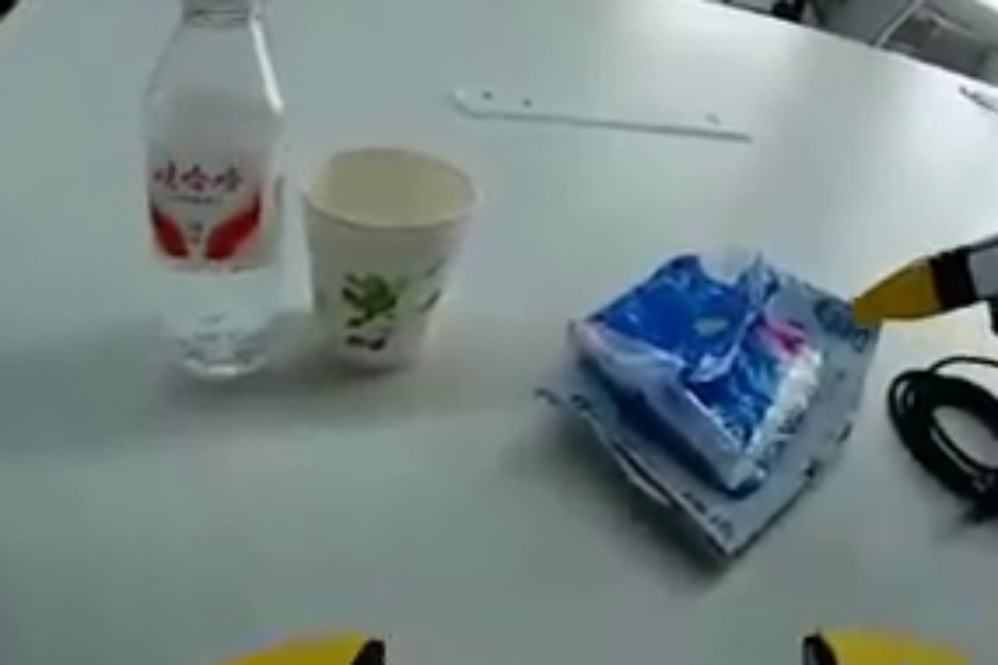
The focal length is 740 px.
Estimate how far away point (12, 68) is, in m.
0.45
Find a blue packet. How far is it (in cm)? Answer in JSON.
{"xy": [726, 369], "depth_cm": 33.6}
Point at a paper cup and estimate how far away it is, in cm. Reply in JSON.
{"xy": [383, 306], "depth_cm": 29.2}
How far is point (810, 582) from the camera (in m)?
0.29
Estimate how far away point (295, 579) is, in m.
0.23
